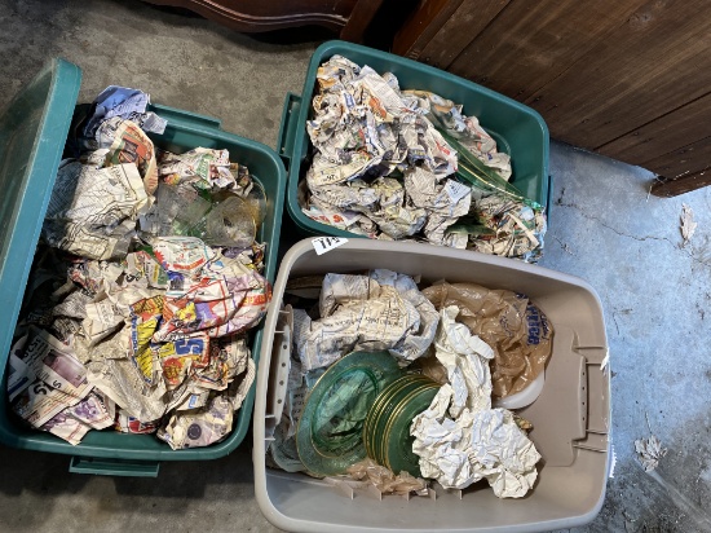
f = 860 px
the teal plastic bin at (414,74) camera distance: 174.6 cm
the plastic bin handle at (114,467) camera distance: 147.5 cm
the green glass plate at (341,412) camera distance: 156.4 cm
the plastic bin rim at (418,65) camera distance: 172.4 cm
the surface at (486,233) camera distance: 175.3 cm
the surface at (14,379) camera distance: 140.2 cm
